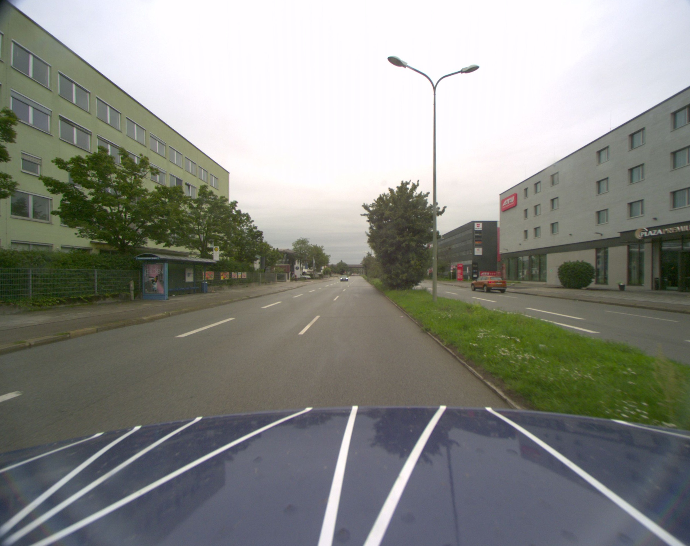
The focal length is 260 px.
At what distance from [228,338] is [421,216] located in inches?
610

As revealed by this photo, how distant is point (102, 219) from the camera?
565 inches

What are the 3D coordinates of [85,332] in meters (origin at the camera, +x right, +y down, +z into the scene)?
(-7.71, 1.78, 8.07)

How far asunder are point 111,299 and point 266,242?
2755cm

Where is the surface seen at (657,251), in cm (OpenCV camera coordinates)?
(2601, -174, 2049)

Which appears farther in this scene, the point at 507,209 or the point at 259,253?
the point at 507,209

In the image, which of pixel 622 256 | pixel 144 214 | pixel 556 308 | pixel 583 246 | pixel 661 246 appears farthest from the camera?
pixel 583 246

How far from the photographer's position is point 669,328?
26.3 feet

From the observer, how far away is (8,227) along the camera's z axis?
17774 millimetres

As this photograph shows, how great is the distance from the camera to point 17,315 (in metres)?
10.3

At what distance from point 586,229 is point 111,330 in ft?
129

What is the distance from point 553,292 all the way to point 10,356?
96.6 ft

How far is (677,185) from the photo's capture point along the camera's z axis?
19.2m

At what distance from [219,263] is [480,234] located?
159 feet

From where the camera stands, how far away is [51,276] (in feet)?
38.4

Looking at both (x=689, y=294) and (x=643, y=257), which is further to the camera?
(x=643, y=257)

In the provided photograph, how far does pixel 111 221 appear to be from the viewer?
1593 cm

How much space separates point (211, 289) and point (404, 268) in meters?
16.4

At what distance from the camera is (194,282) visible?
66.2ft

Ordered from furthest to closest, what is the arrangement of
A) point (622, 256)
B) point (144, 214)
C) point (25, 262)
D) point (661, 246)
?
1. point (622, 256)
2. point (661, 246)
3. point (144, 214)
4. point (25, 262)

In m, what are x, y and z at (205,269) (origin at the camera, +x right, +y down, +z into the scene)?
(-11.20, -0.25, 21.54)

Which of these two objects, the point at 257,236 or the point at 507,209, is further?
the point at 507,209

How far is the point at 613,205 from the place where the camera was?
2430 cm
